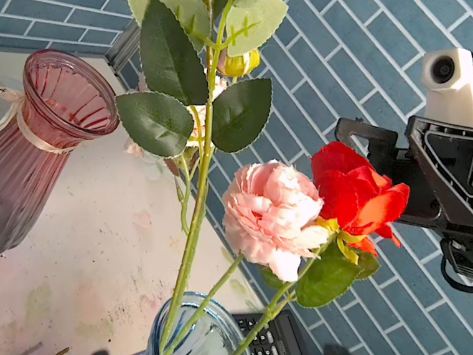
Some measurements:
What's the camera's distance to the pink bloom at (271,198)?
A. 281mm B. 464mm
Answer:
A
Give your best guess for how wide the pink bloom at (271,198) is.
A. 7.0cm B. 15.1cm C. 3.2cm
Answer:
A
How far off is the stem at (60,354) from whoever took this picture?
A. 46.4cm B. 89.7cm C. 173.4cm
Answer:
A
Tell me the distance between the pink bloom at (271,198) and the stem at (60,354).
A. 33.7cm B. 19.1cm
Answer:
A
